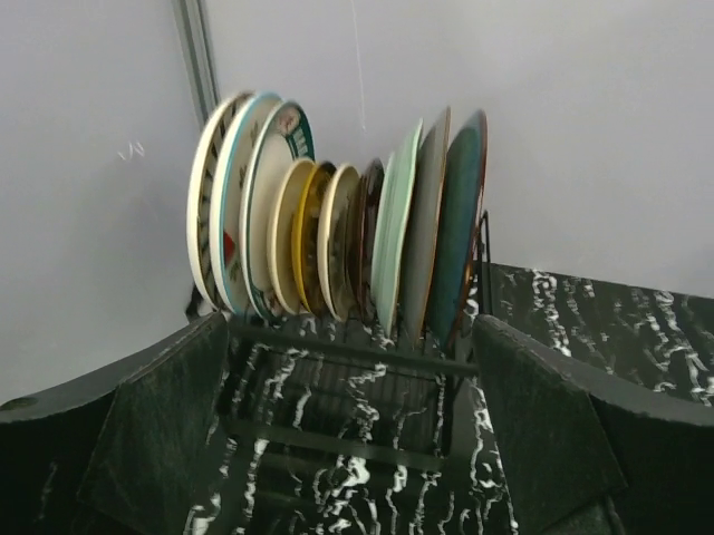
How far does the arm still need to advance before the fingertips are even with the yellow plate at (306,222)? Approximately 0.181 m.
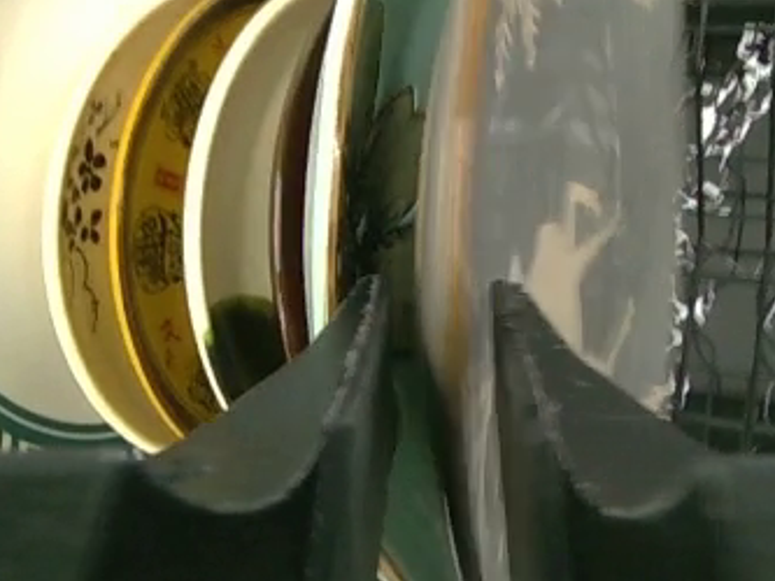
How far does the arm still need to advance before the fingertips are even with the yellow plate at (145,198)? Approximately 0.058 m.
